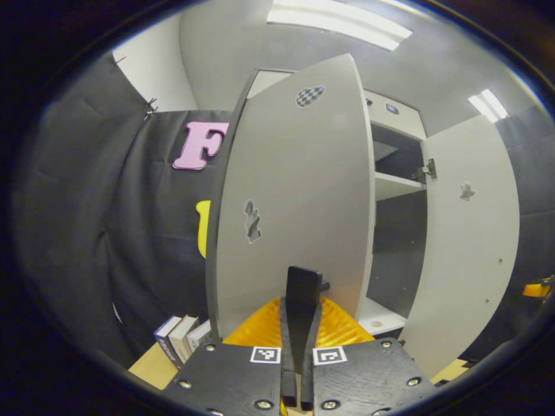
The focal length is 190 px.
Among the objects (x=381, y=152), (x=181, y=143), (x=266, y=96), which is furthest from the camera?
(x=181, y=143)

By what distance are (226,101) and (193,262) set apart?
2.18m

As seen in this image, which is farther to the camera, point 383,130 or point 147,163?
point 147,163

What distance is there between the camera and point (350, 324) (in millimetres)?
89

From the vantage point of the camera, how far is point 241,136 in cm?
32.1

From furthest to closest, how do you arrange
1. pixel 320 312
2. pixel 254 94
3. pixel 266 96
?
pixel 254 94 → pixel 266 96 → pixel 320 312

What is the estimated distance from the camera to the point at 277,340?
8.0 cm

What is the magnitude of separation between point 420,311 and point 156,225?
40.61 inches

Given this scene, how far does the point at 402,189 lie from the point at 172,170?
3.115 feet

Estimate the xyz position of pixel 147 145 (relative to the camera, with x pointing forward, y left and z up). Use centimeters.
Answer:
(77.1, 72.2, 38.7)

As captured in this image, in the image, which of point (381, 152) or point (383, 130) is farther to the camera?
point (381, 152)

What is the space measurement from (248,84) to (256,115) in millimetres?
173

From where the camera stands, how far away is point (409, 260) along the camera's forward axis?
1.355 feet

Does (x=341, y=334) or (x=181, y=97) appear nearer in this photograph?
(x=341, y=334)

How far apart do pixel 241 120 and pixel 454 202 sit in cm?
50.8

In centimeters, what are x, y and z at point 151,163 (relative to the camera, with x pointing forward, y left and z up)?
(76.3, 65.3, 26.0)

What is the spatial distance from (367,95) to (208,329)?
0.92 m

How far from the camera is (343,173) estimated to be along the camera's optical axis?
6.58 inches

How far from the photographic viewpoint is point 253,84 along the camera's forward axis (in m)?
0.36

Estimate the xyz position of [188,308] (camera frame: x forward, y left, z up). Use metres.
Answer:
(0.672, 0.431, -0.524)

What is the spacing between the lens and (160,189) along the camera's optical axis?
2.464 feet

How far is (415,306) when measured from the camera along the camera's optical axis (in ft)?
1.06

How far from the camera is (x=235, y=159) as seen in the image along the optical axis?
0.31 m
